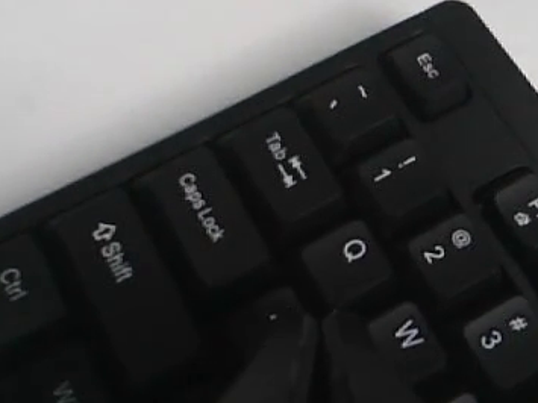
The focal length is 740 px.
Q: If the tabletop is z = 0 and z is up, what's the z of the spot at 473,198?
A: 0.8 inches
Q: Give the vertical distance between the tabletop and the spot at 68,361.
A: 0.7 inches
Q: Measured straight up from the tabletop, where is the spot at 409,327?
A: 0.9 inches
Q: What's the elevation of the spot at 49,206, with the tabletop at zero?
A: 0.6 inches
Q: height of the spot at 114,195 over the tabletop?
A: 0.8 inches
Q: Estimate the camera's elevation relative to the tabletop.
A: 6.3 inches
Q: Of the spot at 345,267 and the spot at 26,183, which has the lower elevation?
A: the spot at 26,183
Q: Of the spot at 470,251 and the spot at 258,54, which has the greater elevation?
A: the spot at 470,251
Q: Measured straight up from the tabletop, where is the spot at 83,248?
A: 0.8 inches
